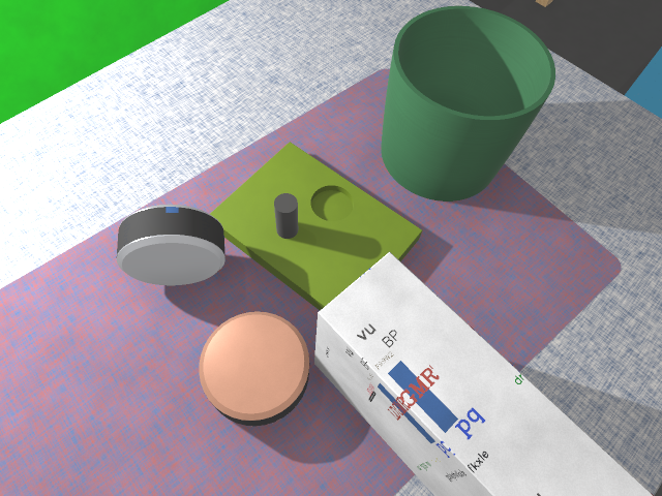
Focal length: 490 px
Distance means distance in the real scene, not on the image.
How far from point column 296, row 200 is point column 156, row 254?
12.0 cm

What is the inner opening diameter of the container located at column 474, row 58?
13.0 cm

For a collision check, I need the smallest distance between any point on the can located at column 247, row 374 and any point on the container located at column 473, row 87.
18.9 cm

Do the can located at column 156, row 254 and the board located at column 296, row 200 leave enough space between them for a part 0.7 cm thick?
Yes

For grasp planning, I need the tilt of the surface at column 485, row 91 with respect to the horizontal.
86°

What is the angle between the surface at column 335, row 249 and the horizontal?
0°

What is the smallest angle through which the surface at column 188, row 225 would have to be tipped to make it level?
29°

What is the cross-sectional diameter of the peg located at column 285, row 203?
2.0 cm

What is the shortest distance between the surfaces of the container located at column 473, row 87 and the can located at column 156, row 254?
17.9 cm

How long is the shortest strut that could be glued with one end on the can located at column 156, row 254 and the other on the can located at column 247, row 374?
4.7 cm

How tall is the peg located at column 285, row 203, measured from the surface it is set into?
4.4 cm

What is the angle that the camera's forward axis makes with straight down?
28°

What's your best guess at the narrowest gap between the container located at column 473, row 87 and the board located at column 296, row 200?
4.0 cm

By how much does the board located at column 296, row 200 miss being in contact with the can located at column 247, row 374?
3.3 cm

